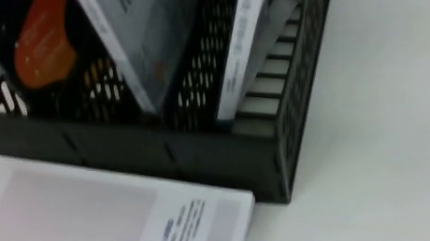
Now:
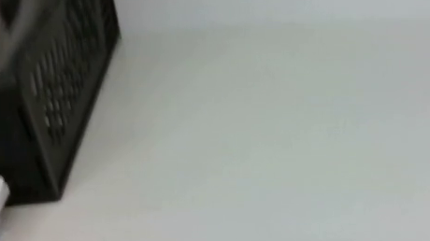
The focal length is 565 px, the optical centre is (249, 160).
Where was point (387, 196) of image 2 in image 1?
out of view
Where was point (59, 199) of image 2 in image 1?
[289, 202]
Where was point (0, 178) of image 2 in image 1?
[250, 193]
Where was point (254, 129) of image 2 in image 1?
out of view
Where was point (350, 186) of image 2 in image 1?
out of view
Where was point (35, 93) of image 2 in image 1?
[284, 132]
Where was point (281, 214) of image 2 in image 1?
out of view
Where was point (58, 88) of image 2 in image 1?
[295, 106]
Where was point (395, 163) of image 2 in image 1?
out of view
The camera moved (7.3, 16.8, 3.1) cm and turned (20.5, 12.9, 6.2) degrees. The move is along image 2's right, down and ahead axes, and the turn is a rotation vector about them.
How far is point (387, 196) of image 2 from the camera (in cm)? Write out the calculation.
In image 1: out of view, so can't triangulate
Depth ≈ 37.9 cm
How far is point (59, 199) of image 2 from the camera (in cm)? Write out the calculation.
In image 1: (289, 202)
Lens distortion: small
Corrected for the turn = (289, 202) rotated by (-20.5, -12.9, -6.2) degrees = (174, 424)
Parallax in y = 424 - 199 = 225 px
Pixels from centre = 424 - 160 = 264 px
Depth = (focal length × move down - pixels from centre × move ahead) / parallax = (565 × 16.8 - 264 × 3.1) / 225 = (9492 - 818.4) / 225 = 8673.6 / 225 = 38.5 cm
